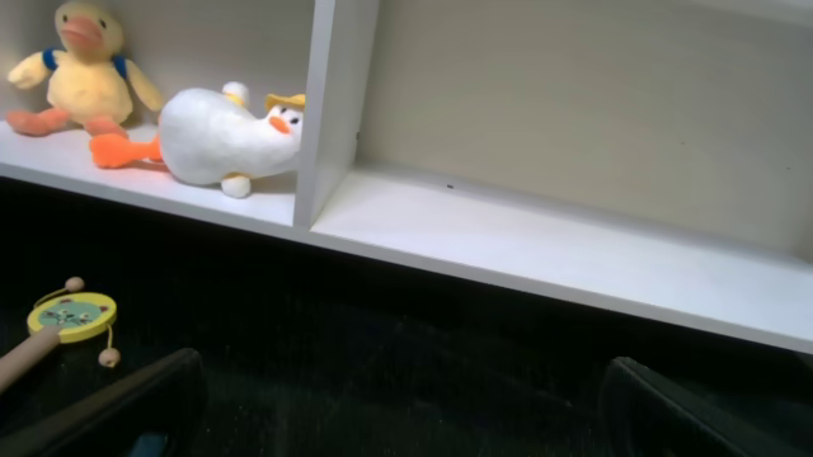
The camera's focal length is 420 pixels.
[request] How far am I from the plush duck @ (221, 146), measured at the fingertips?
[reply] ~27.8 centimetres
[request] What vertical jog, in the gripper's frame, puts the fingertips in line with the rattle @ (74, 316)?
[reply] 11.2 centimetres down
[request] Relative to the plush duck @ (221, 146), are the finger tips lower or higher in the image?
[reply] lower
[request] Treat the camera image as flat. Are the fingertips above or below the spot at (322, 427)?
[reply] above
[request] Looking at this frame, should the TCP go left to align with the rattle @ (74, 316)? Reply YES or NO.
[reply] YES
